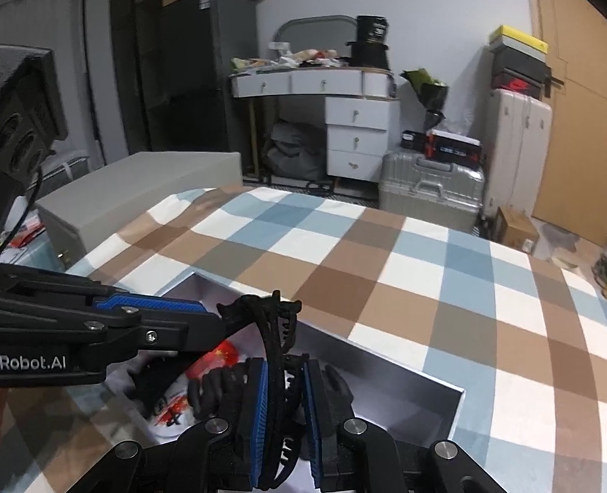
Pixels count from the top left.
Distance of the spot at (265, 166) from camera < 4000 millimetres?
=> Yes
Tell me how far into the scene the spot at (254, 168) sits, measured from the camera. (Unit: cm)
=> 201.4 centimetres
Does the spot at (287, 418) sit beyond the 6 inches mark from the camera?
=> No
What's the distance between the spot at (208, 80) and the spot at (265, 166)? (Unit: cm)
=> 71.3 centimetres
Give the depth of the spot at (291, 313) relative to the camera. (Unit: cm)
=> 13.6 centimetres
